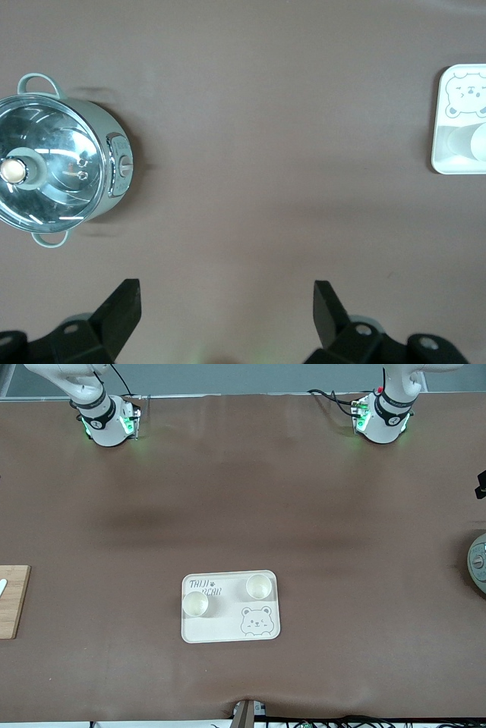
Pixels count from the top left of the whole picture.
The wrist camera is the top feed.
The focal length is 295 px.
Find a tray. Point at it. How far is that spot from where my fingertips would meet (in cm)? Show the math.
Where the fingertips would meet: pixel (226, 296), depth: about 16.4 cm
Tray: pixel (444, 155), depth: about 61.6 cm
Forward = object depth - fingertip depth = 61.6 - 16.4 = 45.2 cm
Right of the fingertips: about 43.1 cm
Down from the fingertips: about -12.5 cm
Distance = sqrt(forward^2 + right^2 + down^2) = sqrt(45.2^2 + 43.1^2 + (-12.5)^2) = 63.7 cm
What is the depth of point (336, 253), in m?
0.67
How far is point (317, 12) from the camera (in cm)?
57.5
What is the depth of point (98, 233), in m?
0.67
